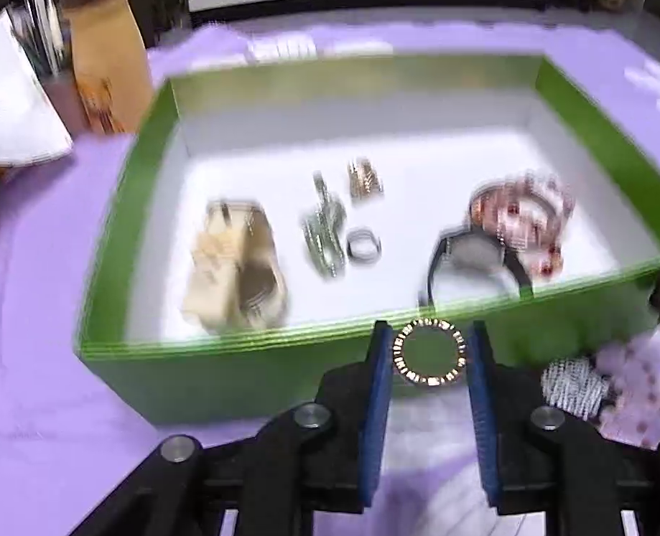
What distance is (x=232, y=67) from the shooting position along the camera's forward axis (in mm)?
265

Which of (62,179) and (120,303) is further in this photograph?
(62,179)

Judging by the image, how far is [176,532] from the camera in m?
0.058

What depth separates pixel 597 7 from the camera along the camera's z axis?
183.1 centimetres

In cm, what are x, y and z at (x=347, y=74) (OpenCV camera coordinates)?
(0.8, -12.9, 27.7)

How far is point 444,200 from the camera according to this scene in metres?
0.278

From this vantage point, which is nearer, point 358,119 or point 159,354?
point 159,354

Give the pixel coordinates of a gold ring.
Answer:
(431, 353)

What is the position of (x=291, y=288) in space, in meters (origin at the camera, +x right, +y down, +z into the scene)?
(-0.021, 0.011, 0.241)

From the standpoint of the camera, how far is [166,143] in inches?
10.40

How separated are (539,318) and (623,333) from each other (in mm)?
78

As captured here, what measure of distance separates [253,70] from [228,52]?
215mm

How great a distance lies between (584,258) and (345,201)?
15.6 cm

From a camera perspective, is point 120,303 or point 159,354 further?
point 120,303

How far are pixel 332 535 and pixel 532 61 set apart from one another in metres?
0.324

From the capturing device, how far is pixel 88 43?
287mm

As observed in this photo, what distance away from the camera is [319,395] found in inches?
3.79

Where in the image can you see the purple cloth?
(33, 412)

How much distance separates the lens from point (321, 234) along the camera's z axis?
0.255m
